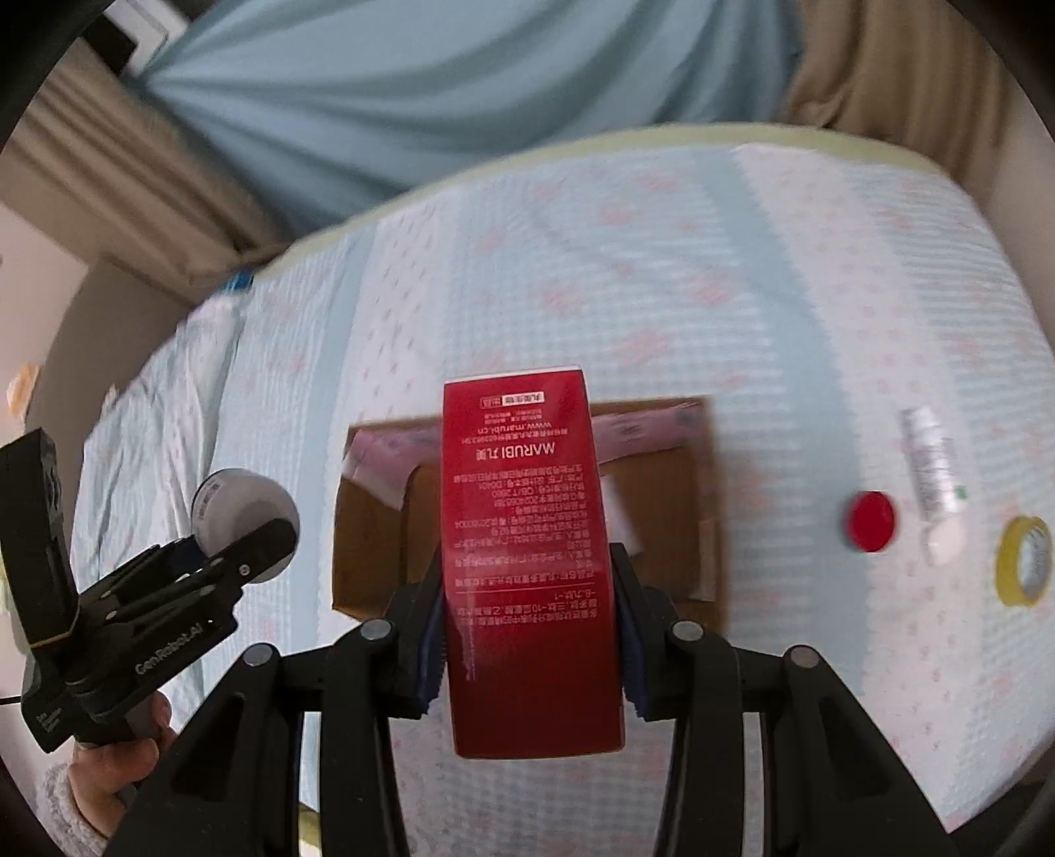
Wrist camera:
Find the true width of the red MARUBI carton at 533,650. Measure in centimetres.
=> 4 centimetres
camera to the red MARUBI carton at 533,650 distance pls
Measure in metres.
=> 0.08 metres
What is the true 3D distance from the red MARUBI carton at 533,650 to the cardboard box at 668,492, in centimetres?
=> 27 centimetres
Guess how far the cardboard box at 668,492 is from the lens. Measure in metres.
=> 0.33 metres
